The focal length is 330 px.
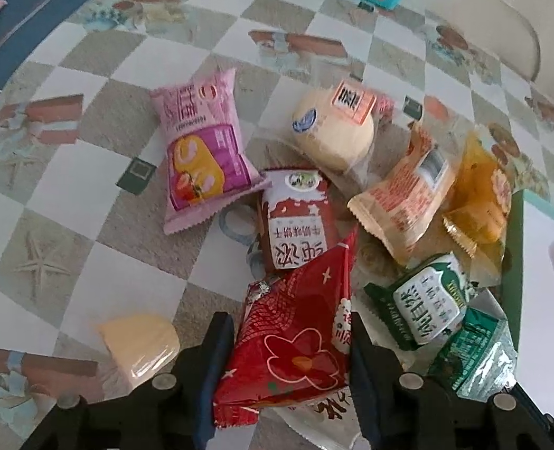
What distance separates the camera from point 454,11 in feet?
1.13

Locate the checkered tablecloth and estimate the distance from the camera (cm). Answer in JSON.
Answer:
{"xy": [116, 49], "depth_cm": 23.3}

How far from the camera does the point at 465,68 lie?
1.062 feet

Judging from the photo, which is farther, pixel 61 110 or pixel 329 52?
pixel 329 52

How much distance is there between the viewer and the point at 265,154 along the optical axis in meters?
0.22

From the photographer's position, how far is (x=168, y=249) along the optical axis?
18.8 cm

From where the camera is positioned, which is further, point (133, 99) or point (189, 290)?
point (133, 99)

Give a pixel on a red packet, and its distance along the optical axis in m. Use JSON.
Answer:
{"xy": [293, 340], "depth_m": 0.100}

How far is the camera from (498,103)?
316 millimetres

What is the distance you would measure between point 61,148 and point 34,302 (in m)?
0.11

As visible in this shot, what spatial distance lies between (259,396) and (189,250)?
0.12 metres

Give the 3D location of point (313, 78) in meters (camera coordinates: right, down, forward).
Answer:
(0.031, -0.125, 0.257)

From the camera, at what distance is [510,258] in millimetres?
222

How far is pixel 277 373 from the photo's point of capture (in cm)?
8.9

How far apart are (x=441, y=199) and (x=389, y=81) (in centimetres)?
14.3

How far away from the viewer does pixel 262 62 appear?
25.3cm

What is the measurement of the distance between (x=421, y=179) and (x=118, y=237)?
0.19m

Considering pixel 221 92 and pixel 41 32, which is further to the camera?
pixel 41 32

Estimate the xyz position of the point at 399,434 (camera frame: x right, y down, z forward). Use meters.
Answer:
(0.028, 0.048, 0.059)
